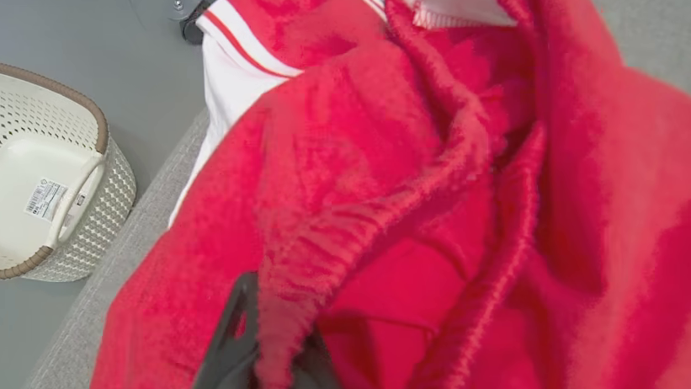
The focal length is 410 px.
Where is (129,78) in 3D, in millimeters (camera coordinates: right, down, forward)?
(-361, -196, 664)

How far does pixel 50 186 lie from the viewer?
53.8cm

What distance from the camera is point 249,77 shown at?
18.4 centimetres

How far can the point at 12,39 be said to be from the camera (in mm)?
688

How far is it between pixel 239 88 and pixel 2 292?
0.561m

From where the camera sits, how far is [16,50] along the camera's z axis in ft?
2.224

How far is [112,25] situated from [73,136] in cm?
29.0

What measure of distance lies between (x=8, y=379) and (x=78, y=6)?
65.1 centimetres

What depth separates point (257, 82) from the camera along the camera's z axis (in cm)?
18.2

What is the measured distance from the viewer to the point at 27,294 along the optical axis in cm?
50.0

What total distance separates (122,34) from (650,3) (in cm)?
73.1

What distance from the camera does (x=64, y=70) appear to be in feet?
2.175

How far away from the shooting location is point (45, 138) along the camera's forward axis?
1.782 feet

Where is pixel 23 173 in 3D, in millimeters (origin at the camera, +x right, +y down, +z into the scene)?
(-466, -34, 538)

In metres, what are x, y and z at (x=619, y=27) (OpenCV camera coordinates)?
(0.149, -0.092, 0.257)

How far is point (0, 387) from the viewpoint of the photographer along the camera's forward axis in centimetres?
46.5
